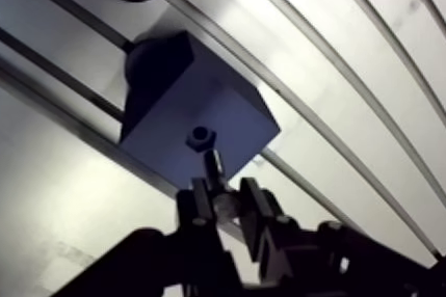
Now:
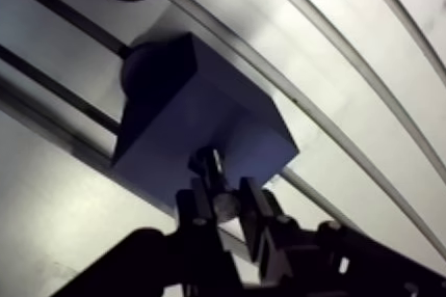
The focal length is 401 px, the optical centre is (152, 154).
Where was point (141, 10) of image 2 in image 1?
[144, 10]
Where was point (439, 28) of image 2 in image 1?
[406, 26]
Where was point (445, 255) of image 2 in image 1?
[422, 239]
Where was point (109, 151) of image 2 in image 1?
[114, 137]
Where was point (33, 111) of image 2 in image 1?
[44, 100]
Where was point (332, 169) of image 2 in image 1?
[311, 153]
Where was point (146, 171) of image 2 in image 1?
[149, 148]
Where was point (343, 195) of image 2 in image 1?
[323, 177]
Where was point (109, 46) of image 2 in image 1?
[114, 41]
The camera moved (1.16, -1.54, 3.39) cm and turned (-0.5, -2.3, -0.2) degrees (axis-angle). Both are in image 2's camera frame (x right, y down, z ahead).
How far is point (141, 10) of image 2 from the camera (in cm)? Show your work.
Same point in image 1: (144, 10)
Lens distortion: too large to triangulate
Depth ≈ 23.6 cm
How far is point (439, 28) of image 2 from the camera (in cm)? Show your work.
Same point in image 1: (406, 26)
Lens distortion: too large to triangulate
Depth ≈ 22.5 cm
